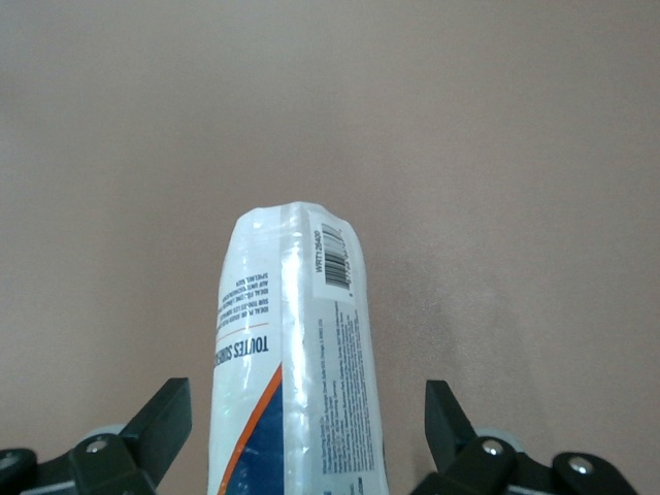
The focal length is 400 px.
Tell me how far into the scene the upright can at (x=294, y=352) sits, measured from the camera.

14.9 cm

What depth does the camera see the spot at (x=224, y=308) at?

17.3 cm

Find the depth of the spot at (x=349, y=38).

34.9 cm

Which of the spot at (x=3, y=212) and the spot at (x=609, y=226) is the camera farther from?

the spot at (x=3, y=212)

